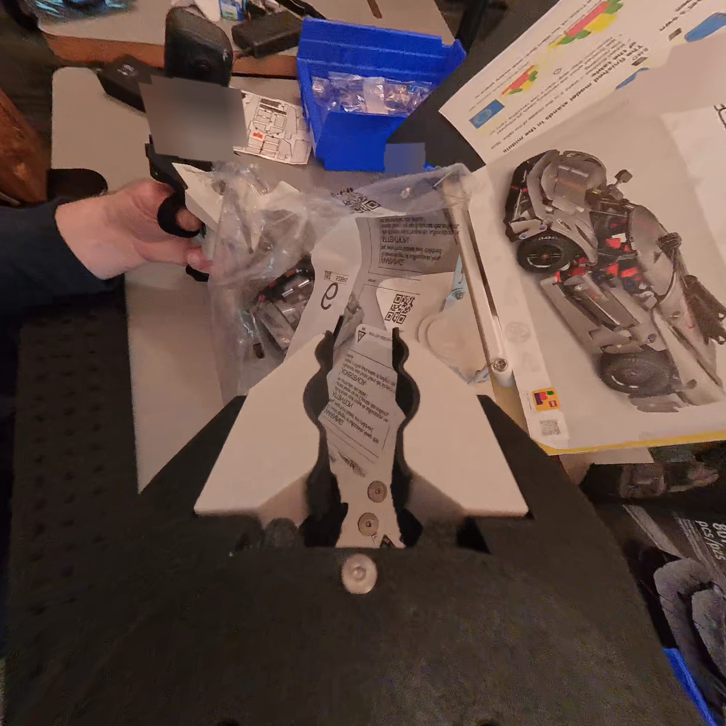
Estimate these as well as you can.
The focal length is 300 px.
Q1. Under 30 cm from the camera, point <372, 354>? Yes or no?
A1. yes

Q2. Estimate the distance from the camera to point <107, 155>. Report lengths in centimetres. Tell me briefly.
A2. Depth: 44.9 cm.

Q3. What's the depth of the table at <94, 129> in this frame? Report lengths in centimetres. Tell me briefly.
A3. Estimated at 45.9 cm.

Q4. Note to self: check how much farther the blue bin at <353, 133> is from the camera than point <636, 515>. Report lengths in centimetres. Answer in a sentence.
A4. The gap is 13.2 cm.

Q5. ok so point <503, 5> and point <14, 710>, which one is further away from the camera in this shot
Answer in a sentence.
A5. It's point <503, 5>.

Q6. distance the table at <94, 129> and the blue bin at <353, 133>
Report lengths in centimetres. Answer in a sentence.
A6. I'd say 39.1 cm.

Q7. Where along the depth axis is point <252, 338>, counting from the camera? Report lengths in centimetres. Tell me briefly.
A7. Roughly 20.1 cm from the viewpoint.

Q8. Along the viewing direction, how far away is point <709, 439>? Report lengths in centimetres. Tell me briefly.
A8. Approximately 18.4 cm.

